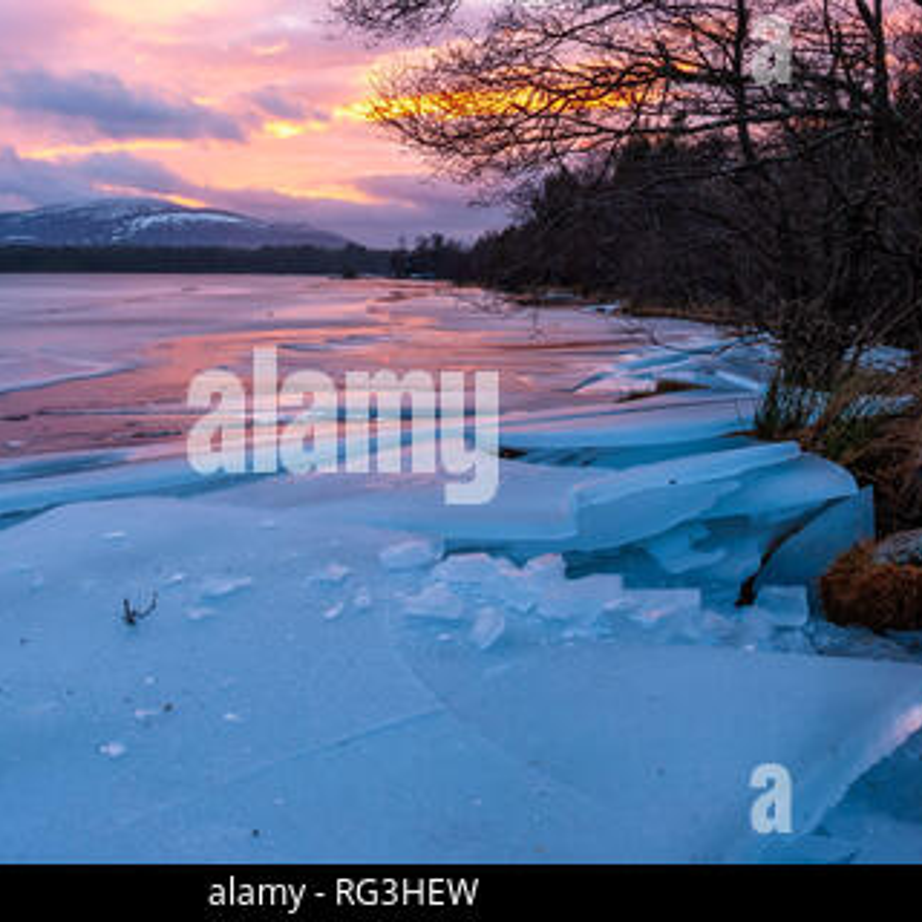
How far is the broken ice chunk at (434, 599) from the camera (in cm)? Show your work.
Edges: (405, 600), (463, 604)
Physical span ~ 18.0 cm
Span in the image = sqrt((463 - 405)**2 + (604 - 600)**2) = 58 px
Focal length ~ 820 px
Distance = focal length * physical span / span in the image = 820 * 18.0 / 58 = 254.5 cm
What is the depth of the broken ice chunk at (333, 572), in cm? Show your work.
Edges: (309, 575), (352, 572)
Physical span ~ 14.3 cm
Span in the image = sqrt((352 - 309)**2 + (575 - 572)**2) = 43 px
Distance = focal length * physical span / span in the image = 820 * 14.3 / 43 = 272.7 cm
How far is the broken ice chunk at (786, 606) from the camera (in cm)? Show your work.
Edges: (756, 605), (809, 605)
Physical span ~ 18.8 cm
Span in the image = 809 - 756 = 53 px
Distance = focal length * physical span / span in the image = 820 * 18.8 / 53 = 290.9 cm
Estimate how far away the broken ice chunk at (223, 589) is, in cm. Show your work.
Edges: (201, 589), (250, 585)
Physical span ~ 16.4 cm
Span in the image = sqrt((250 - 201)**2 + (589 - 585)**2) = 49 px
Distance = focal length * physical span / span in the image = 820 * 16.4 / 49 = 274.4 cm
